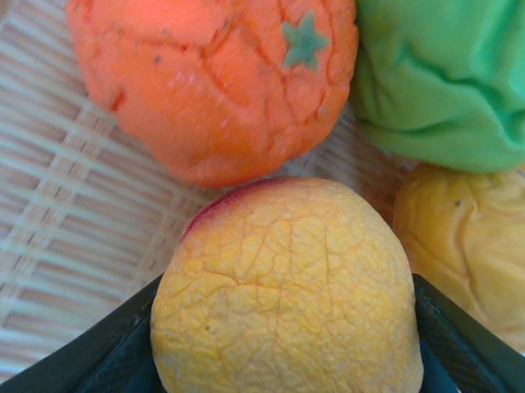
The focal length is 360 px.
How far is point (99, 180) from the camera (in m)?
0.098
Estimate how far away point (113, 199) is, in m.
0.100
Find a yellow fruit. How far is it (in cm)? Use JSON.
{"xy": [286, 295], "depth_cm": 6.6}
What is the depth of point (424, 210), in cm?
10.0
